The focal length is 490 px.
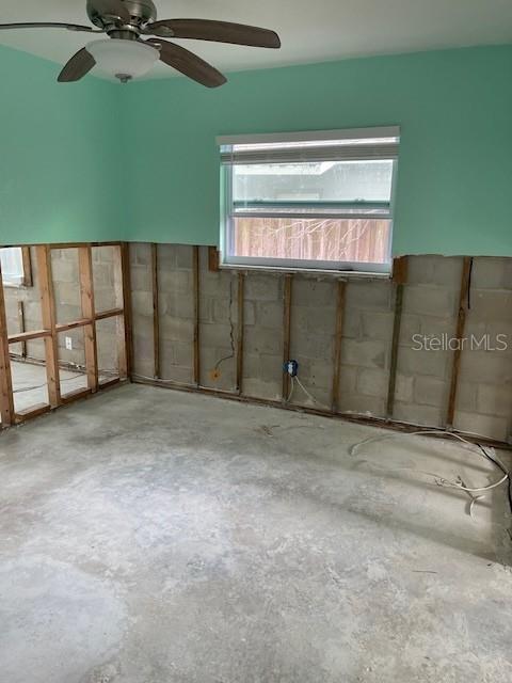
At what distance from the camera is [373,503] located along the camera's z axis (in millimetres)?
2879

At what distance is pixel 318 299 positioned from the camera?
3986mm

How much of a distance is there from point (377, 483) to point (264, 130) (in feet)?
9.09

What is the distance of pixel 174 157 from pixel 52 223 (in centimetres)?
118

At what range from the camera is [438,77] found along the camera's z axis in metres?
3.33

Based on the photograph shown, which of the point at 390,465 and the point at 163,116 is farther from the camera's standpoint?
the point at 163,116

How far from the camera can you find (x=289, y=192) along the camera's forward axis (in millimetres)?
3961

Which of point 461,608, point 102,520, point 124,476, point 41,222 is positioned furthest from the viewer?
point 41,222

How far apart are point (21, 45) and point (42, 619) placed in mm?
3512

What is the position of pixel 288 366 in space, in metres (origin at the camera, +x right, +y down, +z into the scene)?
(0.28, 0.21, 4.16)

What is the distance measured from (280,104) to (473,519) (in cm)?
319

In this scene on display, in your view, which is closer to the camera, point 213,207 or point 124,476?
point 124,476

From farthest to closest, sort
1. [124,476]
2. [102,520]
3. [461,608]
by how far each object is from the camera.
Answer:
[124,476] > [102,520] > [461,608]

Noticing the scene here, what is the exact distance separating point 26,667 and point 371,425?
287cm

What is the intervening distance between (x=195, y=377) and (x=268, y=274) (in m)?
1.24

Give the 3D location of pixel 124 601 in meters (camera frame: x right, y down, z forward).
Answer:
(-0.56, 1.11, 2.09)

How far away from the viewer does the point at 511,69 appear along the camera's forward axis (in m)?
3.16

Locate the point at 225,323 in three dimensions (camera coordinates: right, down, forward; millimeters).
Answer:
(-273, -158, 4406)

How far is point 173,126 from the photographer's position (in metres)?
4.21

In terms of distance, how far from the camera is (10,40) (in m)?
3.25

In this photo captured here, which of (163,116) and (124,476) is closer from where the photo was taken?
(124,476)

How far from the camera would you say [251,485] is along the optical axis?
3041 millimetres

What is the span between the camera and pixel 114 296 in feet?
16.0
